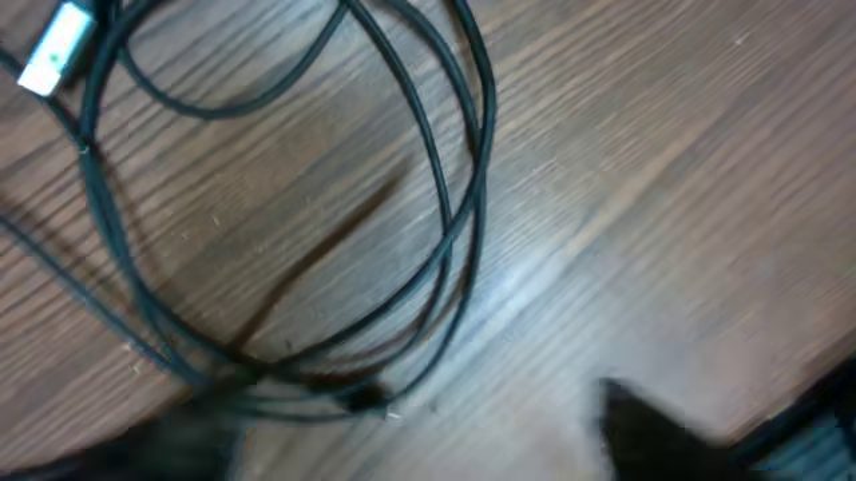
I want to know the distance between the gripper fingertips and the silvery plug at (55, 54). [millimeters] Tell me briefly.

From the end effector fingertips to the silvery plug at (55, 54) it is 148 millimeters.

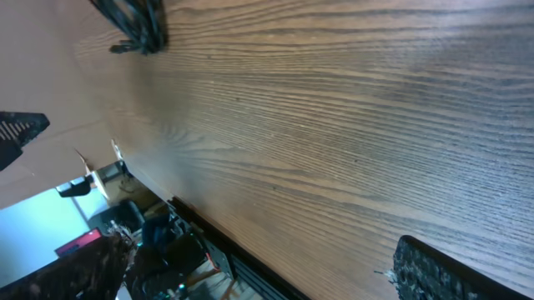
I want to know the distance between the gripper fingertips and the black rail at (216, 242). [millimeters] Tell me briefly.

From the end effector fingertips to the black rail at (216, 242) it is 413 millimeters.

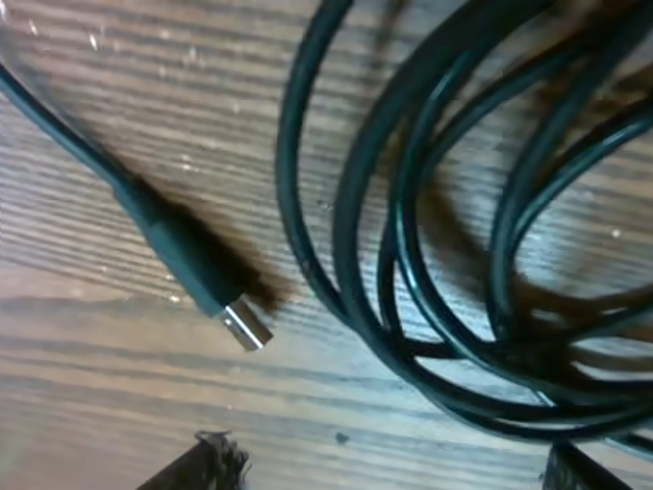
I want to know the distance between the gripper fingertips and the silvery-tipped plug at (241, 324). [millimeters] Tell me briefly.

From the end effector fingertips to the silvery-tipped plug at (241, 324) it is 54 millimeters.

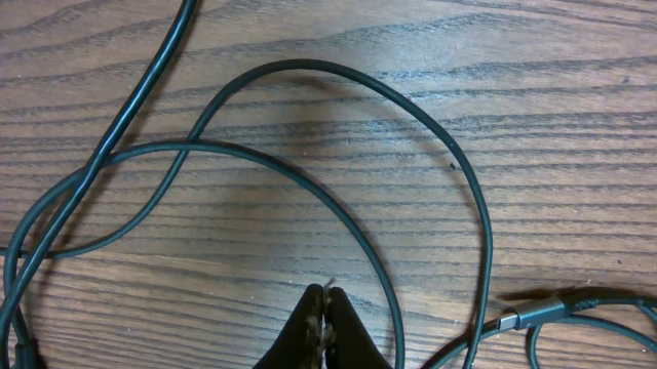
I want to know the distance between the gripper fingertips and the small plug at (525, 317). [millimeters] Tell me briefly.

From the end effector fingertips to the small plug at (525, 317) it is 96 millimeters.

